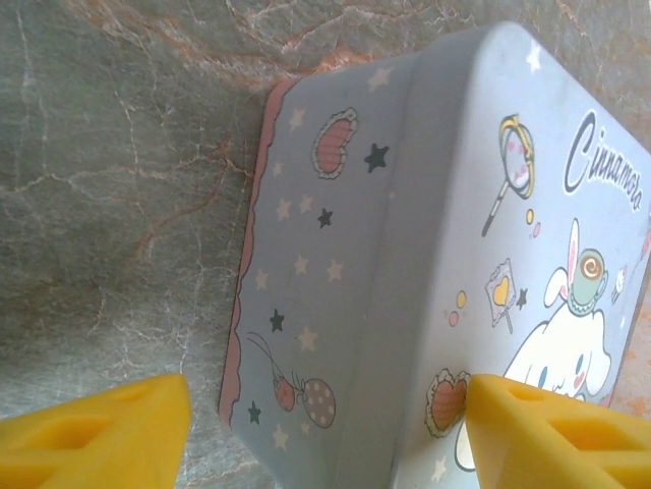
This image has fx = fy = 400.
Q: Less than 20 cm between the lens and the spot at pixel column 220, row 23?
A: Yes
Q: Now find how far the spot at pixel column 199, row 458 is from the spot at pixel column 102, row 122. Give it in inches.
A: 4.4 in
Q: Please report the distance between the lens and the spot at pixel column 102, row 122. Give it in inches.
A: 3.9 in
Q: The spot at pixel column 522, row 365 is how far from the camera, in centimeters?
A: 10.6 cm
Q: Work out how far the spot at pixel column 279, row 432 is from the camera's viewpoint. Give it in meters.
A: 0.106 m
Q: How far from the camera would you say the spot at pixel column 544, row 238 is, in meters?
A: 0.100 m
